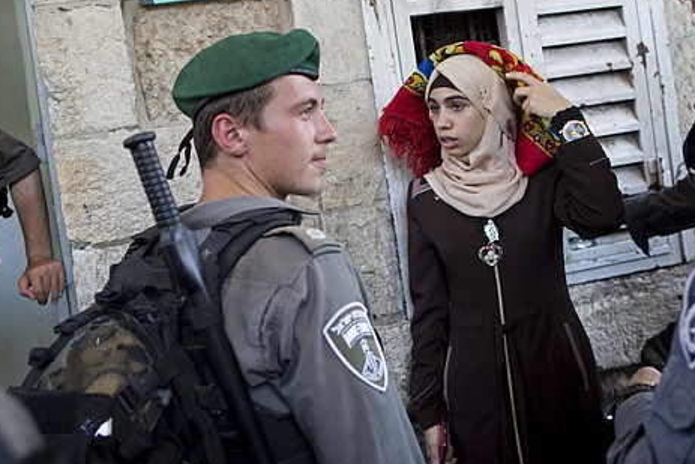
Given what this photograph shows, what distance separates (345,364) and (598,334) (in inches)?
80.0

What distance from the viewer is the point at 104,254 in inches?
117

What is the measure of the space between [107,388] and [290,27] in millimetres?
1884

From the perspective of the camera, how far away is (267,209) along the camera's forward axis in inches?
69.0

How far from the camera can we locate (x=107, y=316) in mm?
1640

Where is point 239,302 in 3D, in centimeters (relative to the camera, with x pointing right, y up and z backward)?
(-20, -13, -162)

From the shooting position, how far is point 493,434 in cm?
275

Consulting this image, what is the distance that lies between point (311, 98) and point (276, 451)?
77 cm

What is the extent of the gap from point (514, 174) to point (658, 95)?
0.90 m

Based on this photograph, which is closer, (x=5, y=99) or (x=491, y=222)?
(x=491, y=222)

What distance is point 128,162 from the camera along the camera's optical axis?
9.72 feet

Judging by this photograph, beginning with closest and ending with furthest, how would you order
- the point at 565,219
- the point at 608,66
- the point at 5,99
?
the point at 565,219
the point at 608,66
the point at 5,99

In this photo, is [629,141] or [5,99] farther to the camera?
[5,99]

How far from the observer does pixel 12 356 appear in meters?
4.44

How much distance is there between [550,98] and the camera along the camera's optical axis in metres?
2.86

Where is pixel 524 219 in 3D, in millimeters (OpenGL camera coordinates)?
(570, 40, -2807)

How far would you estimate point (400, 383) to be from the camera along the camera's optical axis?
3.21m

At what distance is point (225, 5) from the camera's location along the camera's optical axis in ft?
10.0

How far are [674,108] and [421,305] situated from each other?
4.50ft

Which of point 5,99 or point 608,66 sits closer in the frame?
point 608,66

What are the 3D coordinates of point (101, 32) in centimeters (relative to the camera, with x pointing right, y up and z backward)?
(-84, 68, -292)

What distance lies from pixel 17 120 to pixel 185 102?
295 centimetres

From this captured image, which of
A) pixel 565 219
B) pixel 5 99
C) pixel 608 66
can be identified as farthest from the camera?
pixel 5 99
